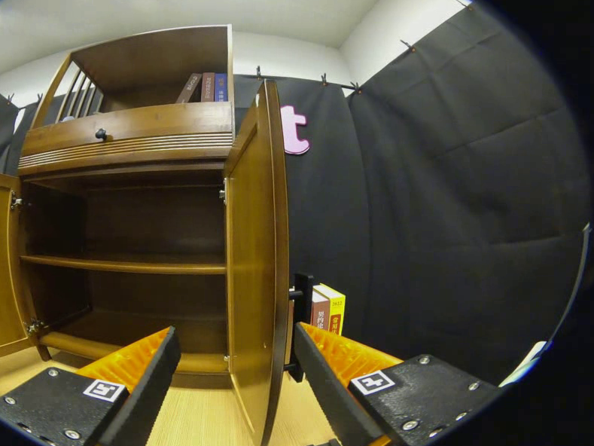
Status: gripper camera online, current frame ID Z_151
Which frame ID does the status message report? The status message reports frame ID Z_151.
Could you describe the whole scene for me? A brown wooden cabinet stands with its doors open, showing empty shelves inside and a few books in the open section on top. Black cloth hangs along the walls behind it, with a pink letter "t" attached. In the foreground, two dark gripper fingers with orange parts reach toward an open door that has a black handle.
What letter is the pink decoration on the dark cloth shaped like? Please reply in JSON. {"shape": "letter t"}
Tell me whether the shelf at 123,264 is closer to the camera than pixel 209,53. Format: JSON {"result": true}
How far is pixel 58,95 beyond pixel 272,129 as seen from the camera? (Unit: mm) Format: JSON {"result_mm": 421}
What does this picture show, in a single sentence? A gripper with orange and black parts is in front of an open wooden cabinet, in a space draped with black cloth.
